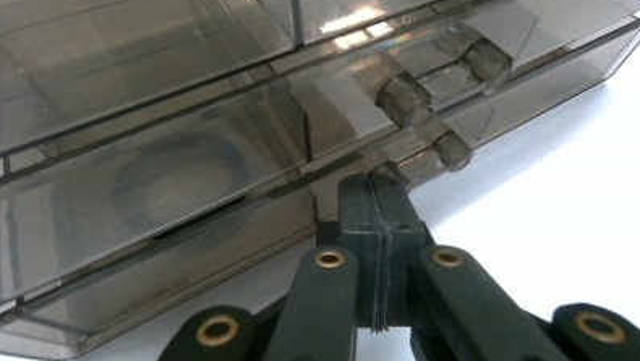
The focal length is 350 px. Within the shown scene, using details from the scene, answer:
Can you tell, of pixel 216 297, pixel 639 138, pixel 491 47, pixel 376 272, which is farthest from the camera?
pixel 639 138

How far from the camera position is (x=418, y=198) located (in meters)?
0.128

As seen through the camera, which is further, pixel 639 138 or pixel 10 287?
pixel 639 138

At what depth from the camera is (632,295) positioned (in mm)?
108

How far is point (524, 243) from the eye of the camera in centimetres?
11.8

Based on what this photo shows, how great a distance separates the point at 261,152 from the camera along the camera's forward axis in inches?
3.12

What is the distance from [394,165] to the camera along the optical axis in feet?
0.340

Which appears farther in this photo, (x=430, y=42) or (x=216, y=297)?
(x=216, y=297)

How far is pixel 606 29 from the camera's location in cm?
12.2

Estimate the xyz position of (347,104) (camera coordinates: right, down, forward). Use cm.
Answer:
(0.6, -1.8, 8.1)

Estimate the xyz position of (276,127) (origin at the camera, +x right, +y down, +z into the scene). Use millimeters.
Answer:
(-9, -11, 75)

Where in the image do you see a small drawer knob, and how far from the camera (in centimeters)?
[405, 101], 8.0 centimeters

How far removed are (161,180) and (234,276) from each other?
0.054 meters

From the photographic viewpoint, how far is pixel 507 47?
0.318 feet

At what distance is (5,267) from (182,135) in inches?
1.66

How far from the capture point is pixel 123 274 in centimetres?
8.9

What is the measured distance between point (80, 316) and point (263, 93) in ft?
0.254

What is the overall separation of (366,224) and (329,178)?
0.032 m
